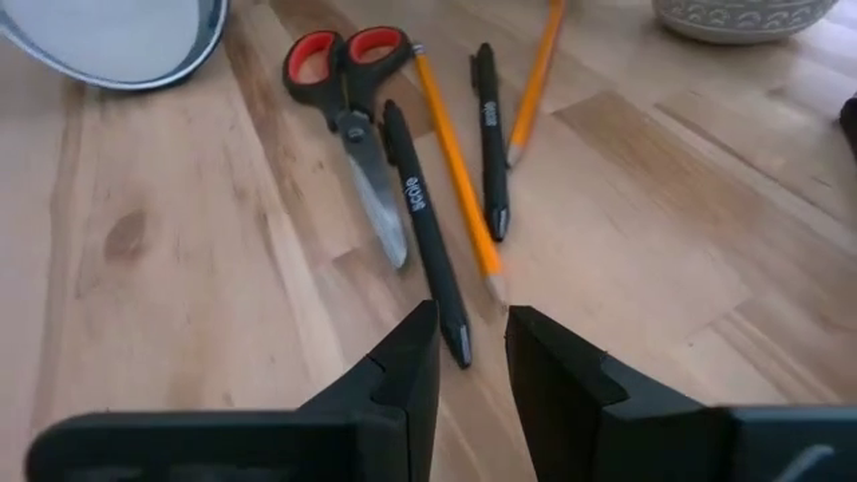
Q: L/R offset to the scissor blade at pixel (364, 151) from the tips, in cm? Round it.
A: Left: 4 centimeters.
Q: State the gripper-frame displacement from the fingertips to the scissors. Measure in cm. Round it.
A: Left: 6 centimeters, up: 5 centimeters and forward: 14 centimeters.
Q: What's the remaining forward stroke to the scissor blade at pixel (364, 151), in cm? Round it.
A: About 10 centimeters.
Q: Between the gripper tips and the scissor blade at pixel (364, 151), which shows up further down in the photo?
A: The gripper tips.
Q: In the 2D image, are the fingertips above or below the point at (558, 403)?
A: Above.
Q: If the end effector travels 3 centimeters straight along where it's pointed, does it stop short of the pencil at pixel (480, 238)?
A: Yes.
